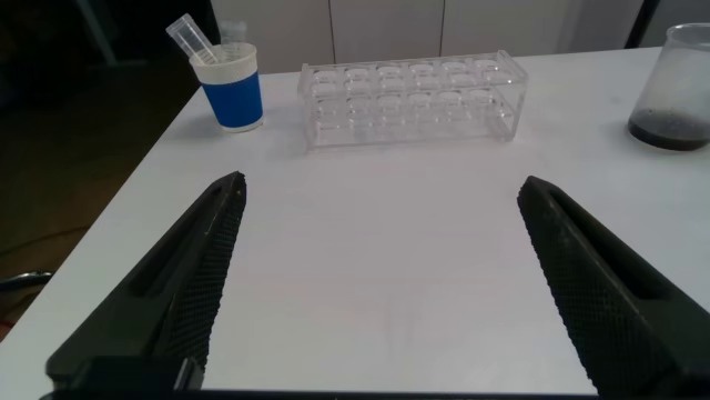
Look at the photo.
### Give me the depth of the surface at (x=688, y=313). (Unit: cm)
6.8 cm

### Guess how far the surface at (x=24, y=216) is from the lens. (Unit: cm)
161.1 cm

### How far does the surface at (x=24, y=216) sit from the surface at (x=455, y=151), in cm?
200.2 cm

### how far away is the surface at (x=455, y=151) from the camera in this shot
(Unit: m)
0.396 m

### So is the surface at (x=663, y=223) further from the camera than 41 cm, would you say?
No

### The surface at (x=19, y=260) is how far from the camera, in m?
1.407 m

